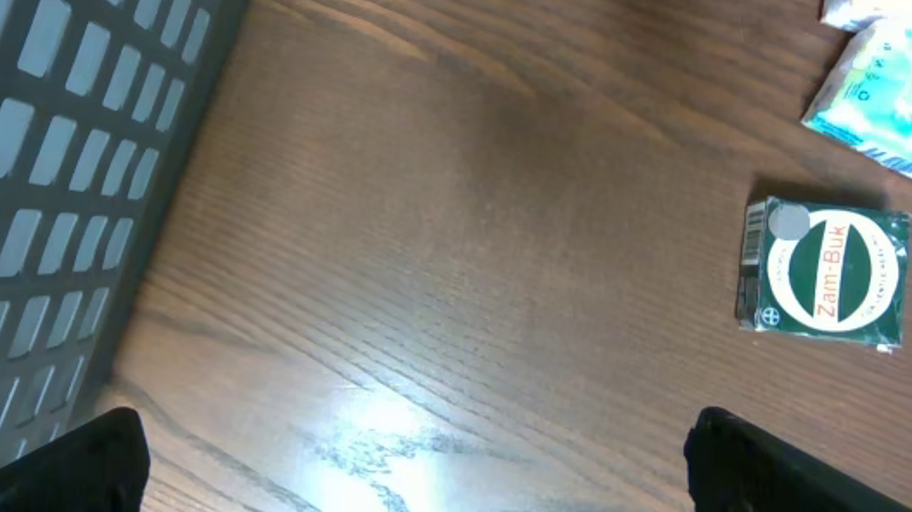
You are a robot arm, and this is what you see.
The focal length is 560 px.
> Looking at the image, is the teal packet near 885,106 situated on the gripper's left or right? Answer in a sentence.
Relative to the gripper, the teal packet near 885,106 is on the right.
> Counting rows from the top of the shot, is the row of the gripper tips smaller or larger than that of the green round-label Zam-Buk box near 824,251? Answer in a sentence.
The row number is larger for the gripper tips.
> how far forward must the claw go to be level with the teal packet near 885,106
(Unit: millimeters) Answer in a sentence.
Along the gripper's pointing direction, the teal packet near 885,106 lies ahead of the fingertips by 185 mm.
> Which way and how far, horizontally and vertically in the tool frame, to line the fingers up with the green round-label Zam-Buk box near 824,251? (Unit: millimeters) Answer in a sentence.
In the tool frame, pointing the fingers straight at the green round-label Zam-Buk box near 824,251 calls for a shift of 191 mm right and 44 mm down.
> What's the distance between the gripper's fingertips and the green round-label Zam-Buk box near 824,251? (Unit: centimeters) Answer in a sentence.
Distance from the claw tips to the green round-label Zam-Buk box near 824,251 is estimated at 25.2 cm.
